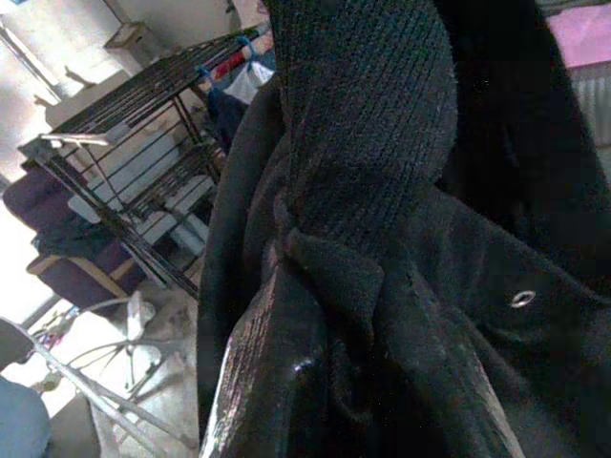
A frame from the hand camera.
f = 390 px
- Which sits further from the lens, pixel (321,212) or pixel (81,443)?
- pixel (81,443)
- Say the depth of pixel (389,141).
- 64 mm
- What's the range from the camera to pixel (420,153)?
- 64 mm
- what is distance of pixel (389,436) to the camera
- 60 mm
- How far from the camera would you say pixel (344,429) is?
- 63 mm
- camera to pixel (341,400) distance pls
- 64 mm
